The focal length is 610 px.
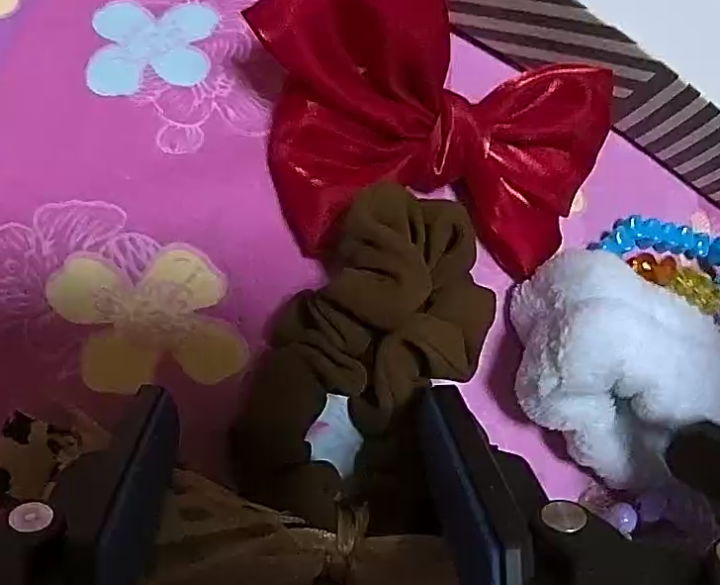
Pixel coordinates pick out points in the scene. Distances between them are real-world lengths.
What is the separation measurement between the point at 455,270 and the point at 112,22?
116 mm

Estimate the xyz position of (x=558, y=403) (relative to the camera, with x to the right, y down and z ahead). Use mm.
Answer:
(48, 27, 141)

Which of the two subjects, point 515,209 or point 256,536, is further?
point 515,209

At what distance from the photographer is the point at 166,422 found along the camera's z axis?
0.104 meters

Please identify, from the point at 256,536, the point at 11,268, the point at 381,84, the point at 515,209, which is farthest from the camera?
the point at 515,209

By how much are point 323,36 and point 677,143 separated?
14.5 centimetres

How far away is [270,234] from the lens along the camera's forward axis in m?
0.148

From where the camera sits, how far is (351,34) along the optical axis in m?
0.134

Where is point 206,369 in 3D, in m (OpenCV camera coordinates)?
(-0.034, 0.018, 0.133)

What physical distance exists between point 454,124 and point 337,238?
43 mm

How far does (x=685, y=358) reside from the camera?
0.139 m

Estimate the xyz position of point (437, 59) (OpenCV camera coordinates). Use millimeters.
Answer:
(20, -58, 145)

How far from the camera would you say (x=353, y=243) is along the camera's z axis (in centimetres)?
13.6

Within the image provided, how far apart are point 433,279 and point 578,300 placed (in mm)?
38

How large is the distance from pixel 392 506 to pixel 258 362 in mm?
44

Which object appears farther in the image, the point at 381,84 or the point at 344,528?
the point at 381,84

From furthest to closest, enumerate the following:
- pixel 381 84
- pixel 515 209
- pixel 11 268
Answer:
pixel 515 209
pixel 381 84
pixel 11 268

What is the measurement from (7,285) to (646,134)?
21.1 cm

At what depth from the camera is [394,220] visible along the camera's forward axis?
0.136 metres

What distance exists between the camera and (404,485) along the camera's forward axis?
0.125 meters

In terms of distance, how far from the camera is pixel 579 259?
0.152 m

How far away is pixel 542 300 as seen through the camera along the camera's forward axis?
152 mm

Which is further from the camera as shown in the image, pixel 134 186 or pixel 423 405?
pixel 134 186
